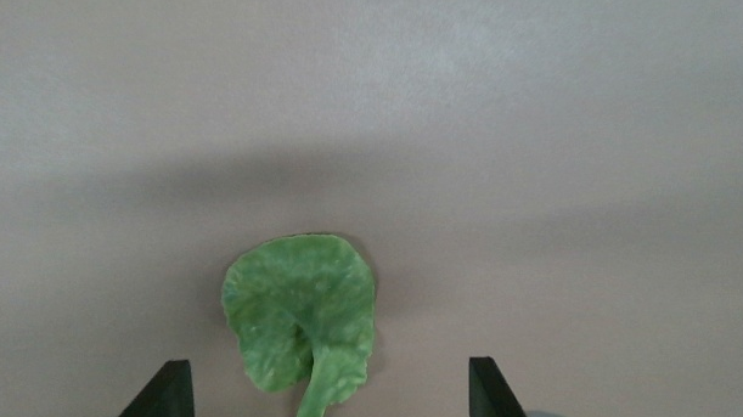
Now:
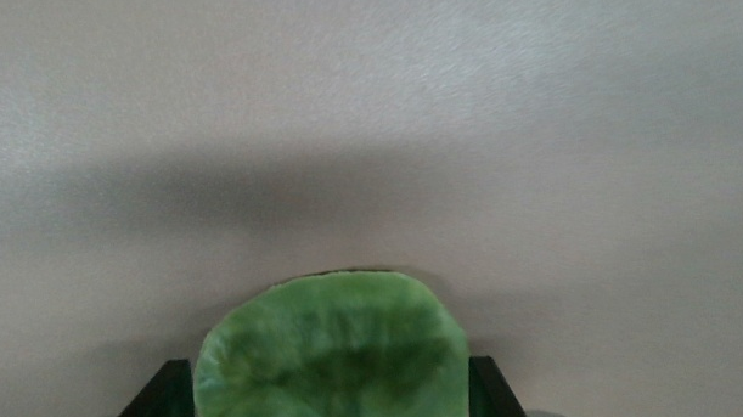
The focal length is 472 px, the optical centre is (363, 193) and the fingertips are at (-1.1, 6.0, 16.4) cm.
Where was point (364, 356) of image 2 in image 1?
[315, 281]
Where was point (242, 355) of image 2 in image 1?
[248, 279]
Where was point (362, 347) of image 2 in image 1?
[314, 276]
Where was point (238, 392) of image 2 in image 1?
[246, 299]
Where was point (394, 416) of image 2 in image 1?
[331, 312]
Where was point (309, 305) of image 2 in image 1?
[285, 253]
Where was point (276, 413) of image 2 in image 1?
[266, 313]
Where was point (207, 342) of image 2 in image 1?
[229, 271]
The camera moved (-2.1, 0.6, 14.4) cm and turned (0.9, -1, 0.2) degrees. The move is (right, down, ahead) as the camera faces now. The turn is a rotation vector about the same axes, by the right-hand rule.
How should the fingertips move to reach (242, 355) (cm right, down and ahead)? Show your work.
Match in image 1: (248, 279)
Lens distortion: small
Corrected for the turn = (248, 279) rotated by (-0.9, 1, -0.2) degrees = (257, 287)
Disparity in y = 287 - 355 = -68 px
Pixels from centre = 287 - 193 = 94 px
Depth = (focal length × move down - pixels from centre × move ahead) / disparity = (472 × 0.6 - 94 × 14.4) / (-68) = (283.2 - 1353.6) / (-68) = -1070.4 / (-68) = 15.7 cm
Right of the camera = (x - centre x) × depth / focal length = (242 - 363) × 15.7 / 472 = -4.0 cm
Down from the camera = (y - centre y) × depth / focal length = (355 - 193) × 15.7 / 472 = 5.4 cm
From the fingertips = (right, down, depth) - fingertips = (-4.0, 5.4, 15.7) - (-1.1, 6.0, 16.4) = (-2.9, -0.6, -0.7) cm
Would the fingertips close on that exact spot? maybe
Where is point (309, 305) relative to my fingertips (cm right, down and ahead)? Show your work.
Match in image 1: (285, 253)
Lens distortion: small
Corrected for the turn = (285, 253) rotated by (-0.9, 1, -0.2) degrees = (294, 261)
Disparity in y = 261 - 305 = -44 px
Pixels from centre = 261 - 193 = 68 px
Depth = (focal length × move down - pixels from centre × move ahead) / disparity = (472 × 0.6 - 68 × 14.4) / (-44) = (283.2 - 979.2) / (-44) = -696 / (-44) = 15.8 cm
Right of the camera = (x - centre x) × depth / focal length = (309 - 363) × 15.8 / 472 = -1.8 cm
Down from the camera = (y - centre y) × depth / focal length = (305 - 193) × 15.8 / 472 = 3.7 cm
From the fingertips = (right, down, depth) - fingertips = (-1.8, 3.7, 15.8) - (-1.1, 6.0, 16.4) = (-0.7, -2.3, -0.6) cm
Would the fingertips close on that exact spot? no
